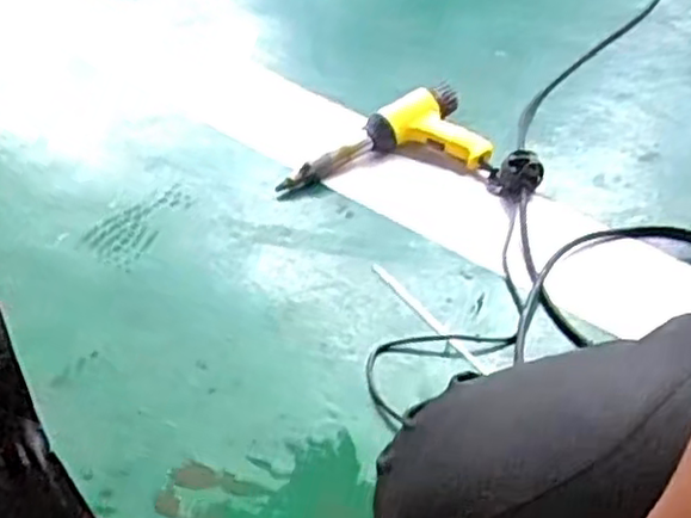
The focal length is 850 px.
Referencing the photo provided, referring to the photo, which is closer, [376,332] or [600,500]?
[600,500]

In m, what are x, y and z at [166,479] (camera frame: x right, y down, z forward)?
(-0.178, 0.219, 0.854)

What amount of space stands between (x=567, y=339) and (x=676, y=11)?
2.676 ft

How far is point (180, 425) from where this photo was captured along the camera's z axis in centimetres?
90.3

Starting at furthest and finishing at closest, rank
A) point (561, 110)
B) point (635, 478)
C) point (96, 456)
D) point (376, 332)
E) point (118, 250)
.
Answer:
point (561, 110), point (118, 250), point (376, 332), point (96, 456), point (635, 478)

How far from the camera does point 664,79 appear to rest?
134.5cm

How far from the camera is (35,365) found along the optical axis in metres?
0.947

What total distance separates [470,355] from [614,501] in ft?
1.838

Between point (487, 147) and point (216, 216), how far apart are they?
389mm

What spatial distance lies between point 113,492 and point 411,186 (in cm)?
58.4

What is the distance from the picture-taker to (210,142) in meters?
1.281

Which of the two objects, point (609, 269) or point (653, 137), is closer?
point (609, 269)

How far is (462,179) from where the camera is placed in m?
1.187

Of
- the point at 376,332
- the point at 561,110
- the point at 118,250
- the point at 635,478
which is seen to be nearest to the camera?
the point at 635,478

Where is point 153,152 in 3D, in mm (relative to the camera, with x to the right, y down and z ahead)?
(-282, -157, 1261)

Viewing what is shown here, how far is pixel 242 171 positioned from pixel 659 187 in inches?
22.65

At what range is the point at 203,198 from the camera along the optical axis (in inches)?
45.89

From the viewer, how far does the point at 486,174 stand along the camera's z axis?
117.8 centimetres

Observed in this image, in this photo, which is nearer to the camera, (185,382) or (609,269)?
(185,382)

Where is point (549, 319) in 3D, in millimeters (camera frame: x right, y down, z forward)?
(230, 68, 955)

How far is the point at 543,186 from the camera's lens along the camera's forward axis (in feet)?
3.713

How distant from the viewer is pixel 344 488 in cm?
84.5

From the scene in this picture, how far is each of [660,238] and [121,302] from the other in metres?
0.670
